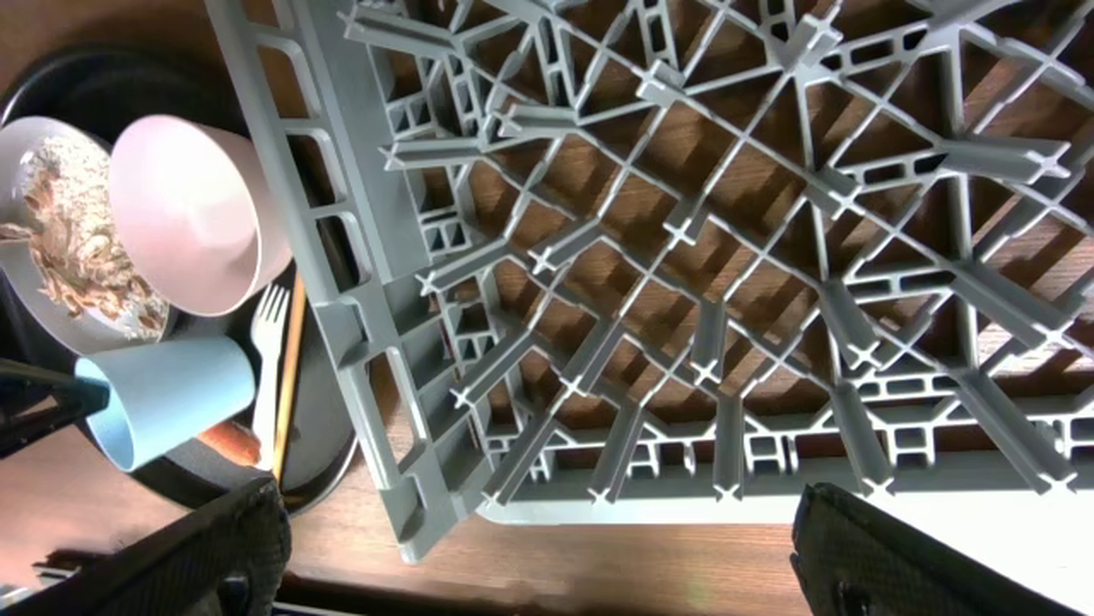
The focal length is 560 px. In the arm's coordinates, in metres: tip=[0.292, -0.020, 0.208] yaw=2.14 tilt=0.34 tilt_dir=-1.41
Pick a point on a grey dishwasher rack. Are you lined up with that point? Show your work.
Grey dishwasher rack: at (718, 257)
Going straight down, the gripper lands at: (672, 261)
Offset right in the image: about 0.023 m
Offset up in the image: about 0.004 m
Image right, in the arm's axes = (cos(yaw), sin(yaw)) = (cos(2.14), sin(2.14)) = (-0.539, 0.842)
Image up, in the arm's axes = (-sin(yaw), cos(yaw)) = (-0.842, -0.539)
Move = offset right * image right + offset up * image up = 0.023 * (-0.539, 0.842) + 0.004 * (-0.842, -0.539) = (-0.016, 0.017) m
New position = tip + move = (0.292, -0.020) + (-0.016, 0.017) = (0.276, -0.003) m
Distance to move = sqrt((-0.016)^2 + 0.017^2) = 0.023 m
Lined up (within 0.02 m)? 0.023 >= 0.02, so no
